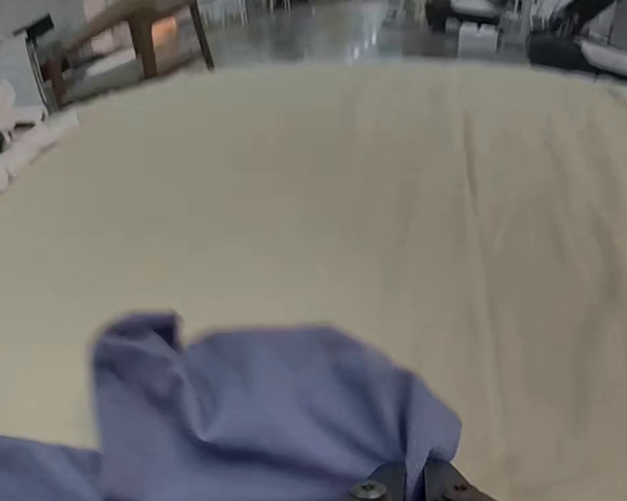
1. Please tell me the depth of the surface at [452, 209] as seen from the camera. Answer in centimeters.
Around 27.5 centimeters.
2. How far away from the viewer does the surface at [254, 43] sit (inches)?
The surface at [254, 43] sits about 154.5 inches away.
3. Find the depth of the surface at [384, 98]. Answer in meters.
I'd estimate 0.472 meters.
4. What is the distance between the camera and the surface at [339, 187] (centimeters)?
Approximately 31.8 centimeters.
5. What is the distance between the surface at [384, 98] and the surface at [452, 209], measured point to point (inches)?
Somewhere around 10.2 inches.
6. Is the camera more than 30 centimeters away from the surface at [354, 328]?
no
